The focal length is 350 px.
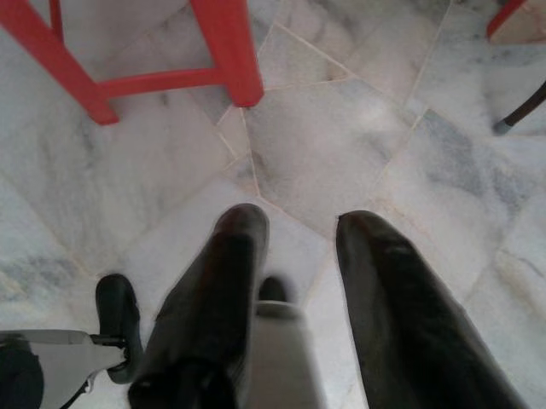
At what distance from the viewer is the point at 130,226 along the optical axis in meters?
0.674

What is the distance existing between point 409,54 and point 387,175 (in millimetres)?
258

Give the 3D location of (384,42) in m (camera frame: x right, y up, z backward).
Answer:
(0.235, 0.324, -0.713)

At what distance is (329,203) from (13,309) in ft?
2.103

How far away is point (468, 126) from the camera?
0.700 m

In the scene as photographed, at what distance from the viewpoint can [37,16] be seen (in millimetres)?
409

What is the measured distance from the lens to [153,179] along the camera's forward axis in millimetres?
682

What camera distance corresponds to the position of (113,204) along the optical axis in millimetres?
677

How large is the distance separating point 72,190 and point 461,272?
0.784 metres

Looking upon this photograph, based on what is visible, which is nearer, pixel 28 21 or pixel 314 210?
pixel 28 21

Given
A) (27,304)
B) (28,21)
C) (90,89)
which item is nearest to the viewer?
(28,21)

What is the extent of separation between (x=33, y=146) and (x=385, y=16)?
76.4 cm

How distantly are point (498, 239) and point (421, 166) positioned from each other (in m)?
0.211

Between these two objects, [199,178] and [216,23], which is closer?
[216,23]

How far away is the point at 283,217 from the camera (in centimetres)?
67.6

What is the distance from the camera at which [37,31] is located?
42.5cm

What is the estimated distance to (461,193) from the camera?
68.8cm

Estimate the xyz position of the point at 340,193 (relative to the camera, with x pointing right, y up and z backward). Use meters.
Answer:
(0.138, 0.009, -0.681)

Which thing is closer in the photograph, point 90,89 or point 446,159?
point 90,89

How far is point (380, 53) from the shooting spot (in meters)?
0.711

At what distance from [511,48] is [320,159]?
47.0 centimetres

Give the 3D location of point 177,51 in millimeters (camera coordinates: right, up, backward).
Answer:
(-191, 299, -702)

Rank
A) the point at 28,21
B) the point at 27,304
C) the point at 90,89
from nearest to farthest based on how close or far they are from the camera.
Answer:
the point at 28,21 < the point at 90,89 < the point at 27,304
